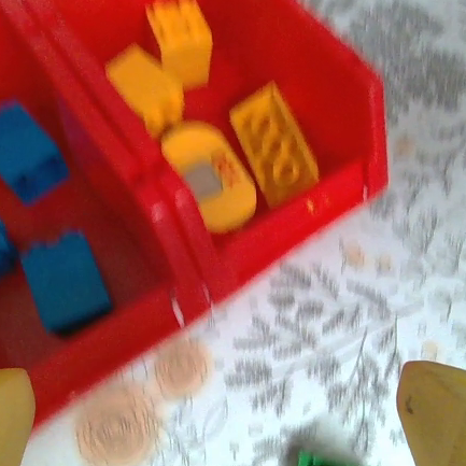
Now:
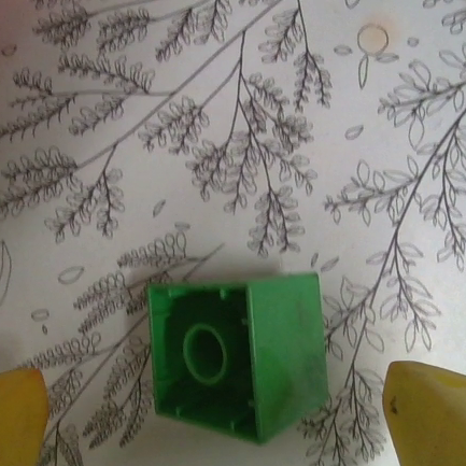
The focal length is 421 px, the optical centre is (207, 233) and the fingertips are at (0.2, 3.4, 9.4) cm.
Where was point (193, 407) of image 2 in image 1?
out of view
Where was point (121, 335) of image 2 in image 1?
out of view
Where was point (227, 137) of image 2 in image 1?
[348, 384]
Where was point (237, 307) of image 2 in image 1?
out of view
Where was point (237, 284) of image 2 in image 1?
out of view
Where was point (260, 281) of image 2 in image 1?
out of view
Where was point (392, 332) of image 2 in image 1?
out of view
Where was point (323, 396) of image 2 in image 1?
out of view
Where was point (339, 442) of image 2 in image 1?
out of view
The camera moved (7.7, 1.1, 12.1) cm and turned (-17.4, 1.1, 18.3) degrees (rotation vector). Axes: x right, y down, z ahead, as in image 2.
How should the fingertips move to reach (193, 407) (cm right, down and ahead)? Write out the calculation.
Same point in image 1: out of view, so can't triangulate
Estimated depth ≈ 9.4 cm
Right of the camera = (x − centre x) × depth ÷ focal length = (193 − 207) × 9.4 ÷ 421 = -0.3 cm
Down from the camera = (y − centre y) × depth ÷ focal length = (407 − 233) × 9.4 ÷ 421 = 3.9 cm
From the fingertips = (right, down, depth) − fingertips = (-0.3, 3.9, 9.4) − (0.2, 3.4, 9.4) = (-0.5, 0.5, 0.0) cm
Would closing now pinch that exact spot? yes
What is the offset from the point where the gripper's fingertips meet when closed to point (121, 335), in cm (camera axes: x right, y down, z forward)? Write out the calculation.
Same point in image 1: out of view, so can't triangulate
Estimated depth ≈ 11.1 cm
Right of the camera = (x − centre x) × depth ÷ focal length = (121 − 207) × 11.1 ÷ 421 = -2.3 cm
Down from the camera = (y − centre y) × depth ÷ focal length = (335 − 233) × 11.1 ÷ 421 = 2.7 cm
From the fingertips = (right, down, depth) − fingertips = (-2.3, 2.7, 11.1) − (0.2, 3.4, 9.4) = (-2.5, -0.7, 1.7) cm
Would closing now pinch that exact spot? no
